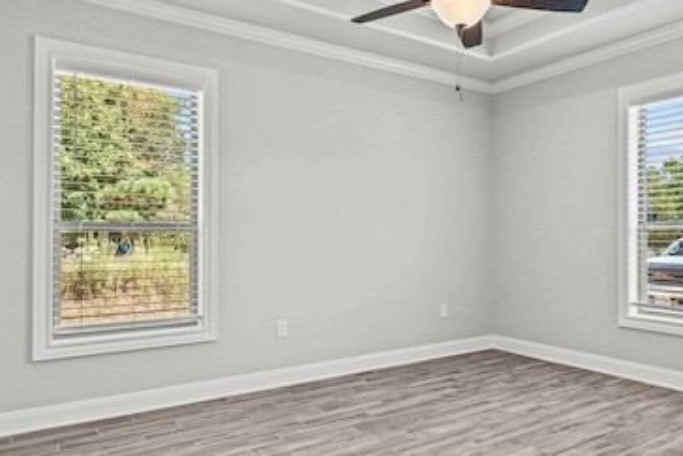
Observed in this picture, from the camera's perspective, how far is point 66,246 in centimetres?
431

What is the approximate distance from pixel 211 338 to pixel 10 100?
2021 millimetres

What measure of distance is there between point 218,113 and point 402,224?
6.33 ft

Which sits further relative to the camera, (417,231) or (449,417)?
(417,231)

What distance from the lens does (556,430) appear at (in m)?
3.61

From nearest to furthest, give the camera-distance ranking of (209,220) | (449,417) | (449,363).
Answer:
1. (449,417)
2. (209,220)
3. (449,363)

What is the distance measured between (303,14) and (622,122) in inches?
108

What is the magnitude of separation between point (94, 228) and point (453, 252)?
3.18m

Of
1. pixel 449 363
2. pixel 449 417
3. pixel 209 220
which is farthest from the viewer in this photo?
pixel 449 363

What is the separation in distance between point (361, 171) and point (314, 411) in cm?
213

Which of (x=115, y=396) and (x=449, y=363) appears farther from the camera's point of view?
(x=449, y=363)

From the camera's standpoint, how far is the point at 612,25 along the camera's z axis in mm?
4372

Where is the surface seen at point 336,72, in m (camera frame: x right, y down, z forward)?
(-0.02, -1.36, 5.30)

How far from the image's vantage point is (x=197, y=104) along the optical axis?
4719 mm

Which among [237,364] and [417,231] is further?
[417,231]

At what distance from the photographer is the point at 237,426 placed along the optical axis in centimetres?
402

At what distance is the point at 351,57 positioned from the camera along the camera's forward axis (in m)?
5.32

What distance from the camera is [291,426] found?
13.0 ft

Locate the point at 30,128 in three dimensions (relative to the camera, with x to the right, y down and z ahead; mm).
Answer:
(-1894, -629, 4132)

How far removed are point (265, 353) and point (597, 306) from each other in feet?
9.26

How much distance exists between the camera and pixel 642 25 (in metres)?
4.35

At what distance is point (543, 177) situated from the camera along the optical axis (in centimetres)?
562

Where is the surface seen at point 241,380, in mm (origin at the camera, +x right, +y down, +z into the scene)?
(-725, 1142, 4827)
